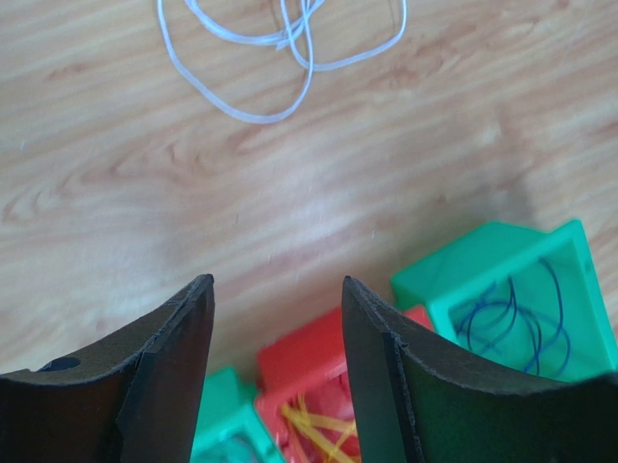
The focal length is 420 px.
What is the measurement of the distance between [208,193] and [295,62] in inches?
4.34

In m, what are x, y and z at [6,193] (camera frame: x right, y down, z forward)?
(-0.197, -0.025, 0.256)

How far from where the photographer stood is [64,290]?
0.904 ft

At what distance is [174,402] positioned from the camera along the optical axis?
3.67 inches

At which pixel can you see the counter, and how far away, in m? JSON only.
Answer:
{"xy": [103, 193], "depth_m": 0.273}

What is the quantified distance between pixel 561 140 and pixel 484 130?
0.075 meters

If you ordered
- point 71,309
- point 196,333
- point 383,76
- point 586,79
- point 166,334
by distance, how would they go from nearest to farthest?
point 166,334 < point 196,333 < point 71,309 < point 383,76 < point 586,79

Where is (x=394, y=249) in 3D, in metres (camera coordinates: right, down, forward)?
(0.067, 0.015, 0.340)

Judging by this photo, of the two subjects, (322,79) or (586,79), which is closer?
(322,79)

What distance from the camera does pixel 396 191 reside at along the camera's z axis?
33.2 cm

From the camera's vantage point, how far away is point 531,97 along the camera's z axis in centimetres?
35.1

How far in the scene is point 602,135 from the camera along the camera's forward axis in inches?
14.82

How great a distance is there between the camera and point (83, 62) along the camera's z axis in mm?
257

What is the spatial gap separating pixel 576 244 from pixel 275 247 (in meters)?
0.203

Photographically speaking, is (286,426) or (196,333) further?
(286,426)

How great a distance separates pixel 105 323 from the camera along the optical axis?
0.287 meters

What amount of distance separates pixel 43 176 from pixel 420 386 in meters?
0.278

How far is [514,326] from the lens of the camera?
14.97 inches
